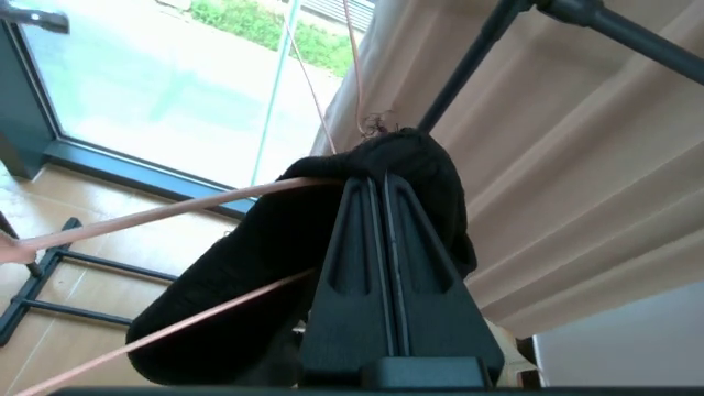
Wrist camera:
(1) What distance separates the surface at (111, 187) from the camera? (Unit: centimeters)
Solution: 119.0 centimeters.
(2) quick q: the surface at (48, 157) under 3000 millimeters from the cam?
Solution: Yes.
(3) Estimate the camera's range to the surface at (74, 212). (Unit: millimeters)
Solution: 1102 millimeters.
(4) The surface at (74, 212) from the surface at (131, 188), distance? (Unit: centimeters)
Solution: 18.0 centimeters.
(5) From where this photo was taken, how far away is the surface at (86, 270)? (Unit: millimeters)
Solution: 1037 millimeters.
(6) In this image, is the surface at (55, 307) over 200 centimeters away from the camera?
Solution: No.
